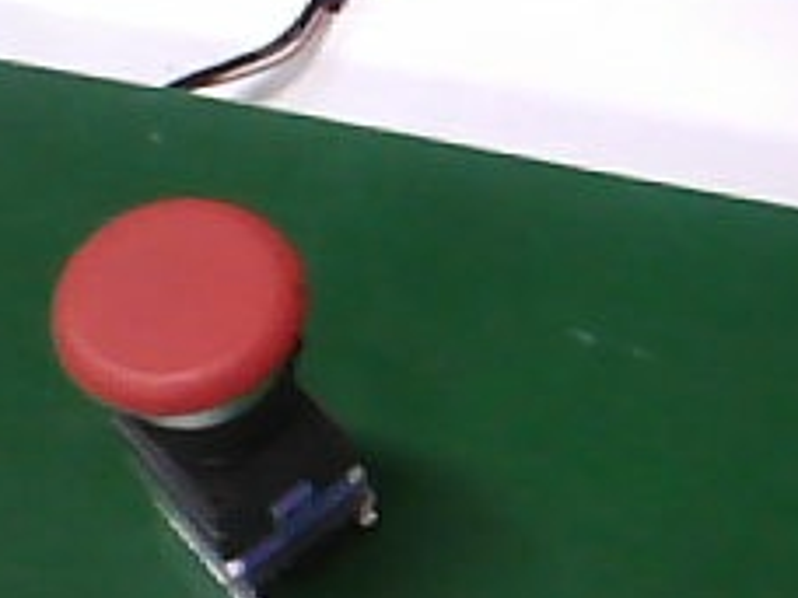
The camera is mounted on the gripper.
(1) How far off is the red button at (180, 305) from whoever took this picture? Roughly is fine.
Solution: Roughly 25cm.
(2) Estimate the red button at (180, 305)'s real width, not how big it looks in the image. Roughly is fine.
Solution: Roughly 4cm.
